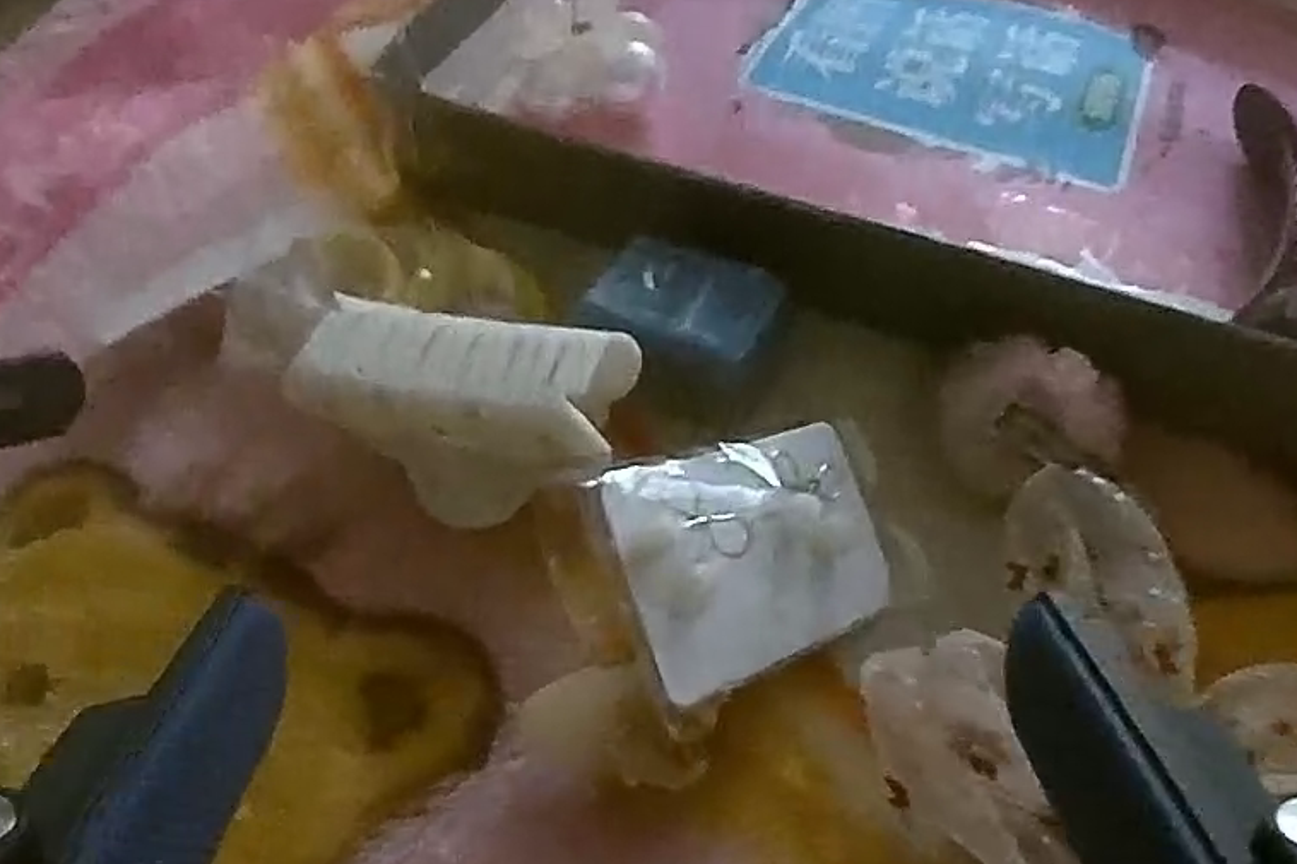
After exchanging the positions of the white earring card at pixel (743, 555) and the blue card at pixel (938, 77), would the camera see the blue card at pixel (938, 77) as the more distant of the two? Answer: no
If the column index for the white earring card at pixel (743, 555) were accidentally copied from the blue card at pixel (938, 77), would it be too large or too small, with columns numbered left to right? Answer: too large
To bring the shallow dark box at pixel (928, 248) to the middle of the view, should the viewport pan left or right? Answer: right
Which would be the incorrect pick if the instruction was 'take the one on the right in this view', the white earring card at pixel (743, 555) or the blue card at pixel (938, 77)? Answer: the white earring card
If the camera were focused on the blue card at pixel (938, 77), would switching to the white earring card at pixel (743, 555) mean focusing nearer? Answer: yes
